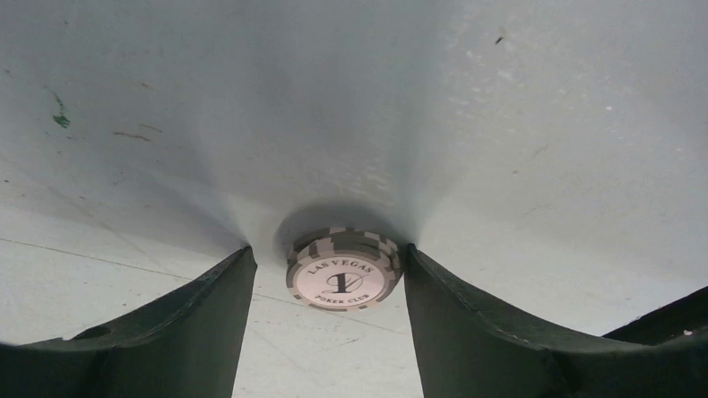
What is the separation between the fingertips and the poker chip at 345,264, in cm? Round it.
Distance is 2 centimetres.

